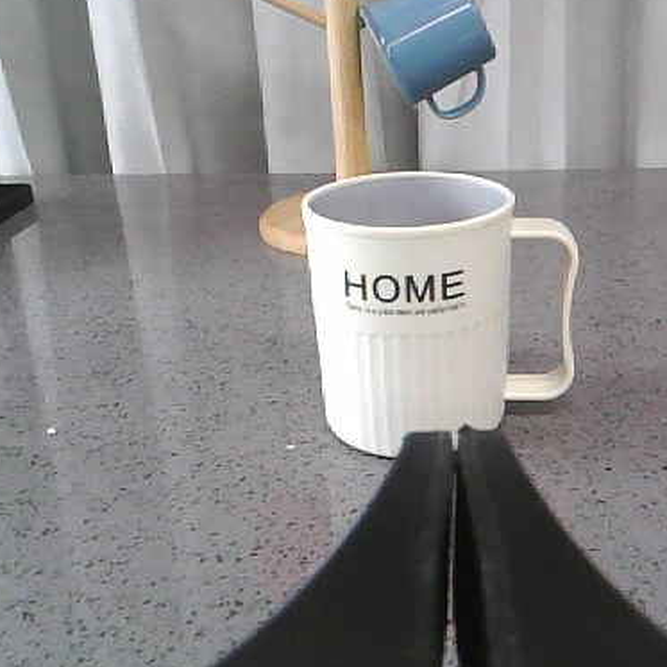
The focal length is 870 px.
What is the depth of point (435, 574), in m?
0.080
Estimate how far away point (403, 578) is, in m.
0.078
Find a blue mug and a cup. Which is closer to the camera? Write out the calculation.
Blue mug: pixel (428, 29), depth ≈ 54.3 cm
Cup: pixel (408, 247), depth ≈ 30.4 cm
Comparison: 30.4 < 54.3
Closer: cup
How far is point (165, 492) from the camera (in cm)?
32.8
